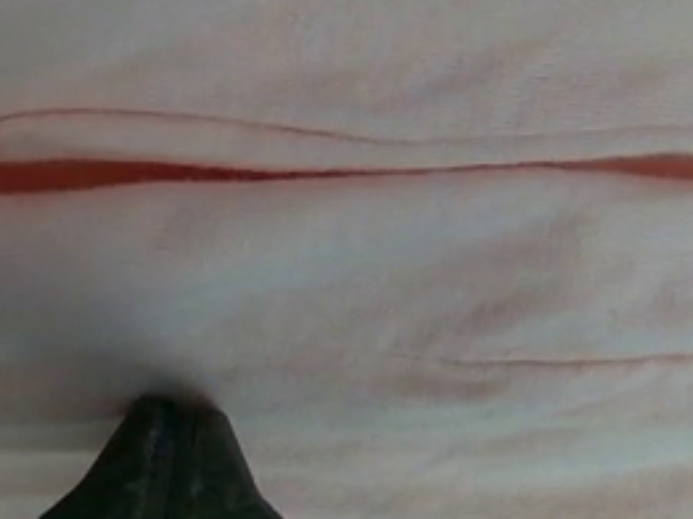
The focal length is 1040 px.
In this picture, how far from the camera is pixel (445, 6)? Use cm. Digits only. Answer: 11.3
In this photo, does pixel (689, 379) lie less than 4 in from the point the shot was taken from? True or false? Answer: False.
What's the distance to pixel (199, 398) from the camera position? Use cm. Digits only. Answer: 13.2
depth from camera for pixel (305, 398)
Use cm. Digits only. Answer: 13.6
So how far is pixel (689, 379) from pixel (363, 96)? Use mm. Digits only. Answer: 67
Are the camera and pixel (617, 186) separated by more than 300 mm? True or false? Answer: False.
